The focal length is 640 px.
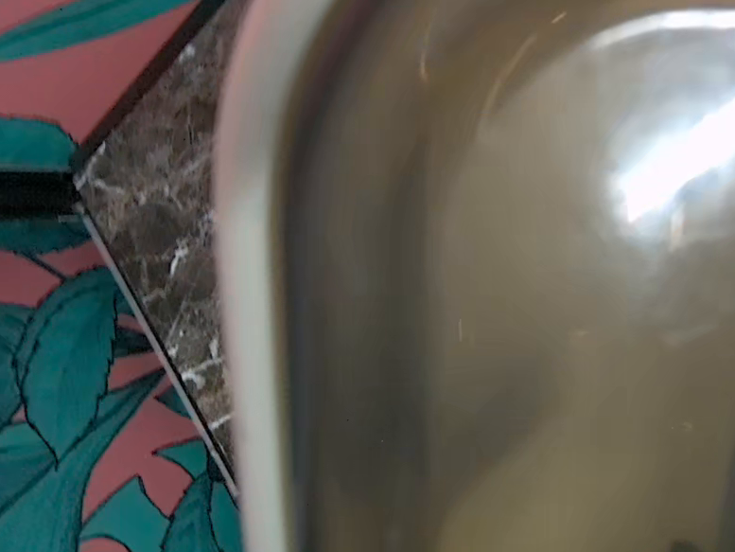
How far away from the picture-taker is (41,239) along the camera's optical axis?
61.2 centimetres

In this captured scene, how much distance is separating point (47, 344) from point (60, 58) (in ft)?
0.675

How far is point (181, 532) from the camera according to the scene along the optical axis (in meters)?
0.542

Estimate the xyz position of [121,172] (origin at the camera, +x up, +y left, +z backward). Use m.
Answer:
(0.082, 0.190, -0.558)

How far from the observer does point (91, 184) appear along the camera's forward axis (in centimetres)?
57.6

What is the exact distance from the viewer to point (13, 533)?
0.475m

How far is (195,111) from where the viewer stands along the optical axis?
1.682 ft

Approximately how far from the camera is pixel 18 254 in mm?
592

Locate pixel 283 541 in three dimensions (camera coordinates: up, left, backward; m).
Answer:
(-0.029, 0.009, -0.083)

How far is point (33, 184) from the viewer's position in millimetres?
604

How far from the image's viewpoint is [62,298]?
1.943 ft

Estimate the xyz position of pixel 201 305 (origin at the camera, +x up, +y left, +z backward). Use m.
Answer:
(-0.018, 0.120, -0.528)

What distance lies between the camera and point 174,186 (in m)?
0.531
